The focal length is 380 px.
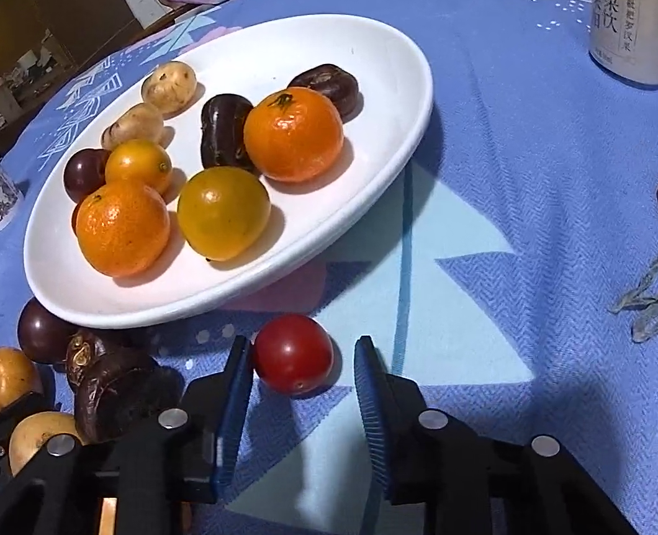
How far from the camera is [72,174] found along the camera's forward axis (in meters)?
0.189

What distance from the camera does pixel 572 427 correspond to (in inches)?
3.74

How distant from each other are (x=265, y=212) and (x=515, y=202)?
4.18 inches

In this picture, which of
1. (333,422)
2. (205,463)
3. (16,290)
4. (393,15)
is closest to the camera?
(205,463)

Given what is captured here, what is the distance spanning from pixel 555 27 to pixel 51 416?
0.401 metres

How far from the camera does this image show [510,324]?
12.2 cm

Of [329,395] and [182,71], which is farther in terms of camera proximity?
[182,71]

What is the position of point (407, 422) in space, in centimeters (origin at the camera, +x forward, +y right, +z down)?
(8.0, 1.8, 3.5)

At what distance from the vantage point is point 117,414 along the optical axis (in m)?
0.111

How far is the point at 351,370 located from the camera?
0.131 meters

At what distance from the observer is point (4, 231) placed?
0.910 ft

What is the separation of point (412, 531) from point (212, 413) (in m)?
0.072

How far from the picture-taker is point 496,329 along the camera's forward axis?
123mm

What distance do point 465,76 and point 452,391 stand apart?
189mm

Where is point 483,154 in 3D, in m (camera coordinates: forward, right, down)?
(0.169, 0.076, -0.054)

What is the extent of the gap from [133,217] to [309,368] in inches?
3.88

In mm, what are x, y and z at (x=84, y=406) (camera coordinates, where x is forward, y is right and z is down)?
(106, -84, 49)

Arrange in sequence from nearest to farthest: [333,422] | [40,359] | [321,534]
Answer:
[321,534], [333,422], [40,359]

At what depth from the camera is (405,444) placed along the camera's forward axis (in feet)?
0.242

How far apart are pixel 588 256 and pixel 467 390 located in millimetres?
71

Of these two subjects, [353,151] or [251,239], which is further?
[353,151]

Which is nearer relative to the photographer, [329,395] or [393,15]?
[329,395]

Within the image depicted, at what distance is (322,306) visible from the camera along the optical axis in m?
0.148
